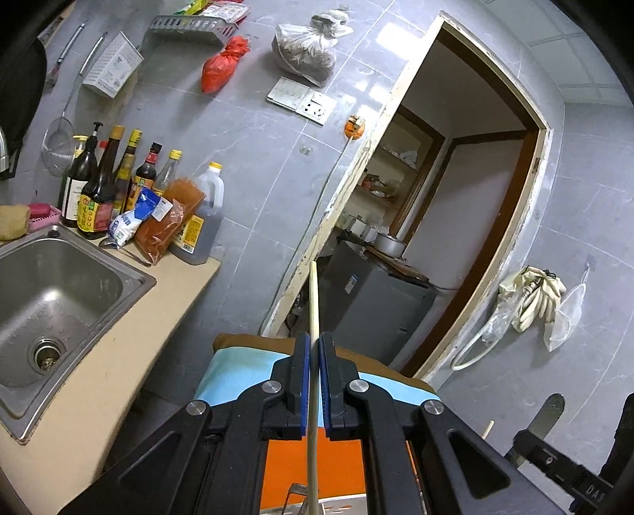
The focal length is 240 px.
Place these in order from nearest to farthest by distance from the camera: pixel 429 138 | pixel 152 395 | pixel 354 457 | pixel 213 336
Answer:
pixel 354 457 < pixel 213 336 < pixel 152 395 < pixel 429 138

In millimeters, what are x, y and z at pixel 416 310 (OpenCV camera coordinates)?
(569, 192, 1254)

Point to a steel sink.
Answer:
[52,301]

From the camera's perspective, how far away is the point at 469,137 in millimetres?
1360

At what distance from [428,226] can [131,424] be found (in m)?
2.112

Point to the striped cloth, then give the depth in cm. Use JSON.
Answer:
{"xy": [234, 369], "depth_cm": 33.7}

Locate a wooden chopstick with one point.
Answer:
(313,309)

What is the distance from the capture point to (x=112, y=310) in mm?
287

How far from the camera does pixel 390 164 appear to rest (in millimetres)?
1879

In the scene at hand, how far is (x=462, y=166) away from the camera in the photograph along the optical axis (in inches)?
55.62

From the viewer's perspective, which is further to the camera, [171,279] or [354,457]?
[171,279]

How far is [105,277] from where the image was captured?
0.336 metres

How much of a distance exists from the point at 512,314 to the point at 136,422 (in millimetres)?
1525

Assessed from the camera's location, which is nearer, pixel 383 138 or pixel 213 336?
pixel 213 336

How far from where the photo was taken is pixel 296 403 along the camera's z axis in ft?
0.238

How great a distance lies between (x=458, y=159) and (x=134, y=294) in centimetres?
205.1

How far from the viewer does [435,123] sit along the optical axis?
1590 millimetres

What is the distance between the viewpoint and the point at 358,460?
0.266 meters

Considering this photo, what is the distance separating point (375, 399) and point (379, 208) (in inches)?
83.70

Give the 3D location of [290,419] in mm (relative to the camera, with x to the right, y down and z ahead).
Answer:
(-7, 45, 67)
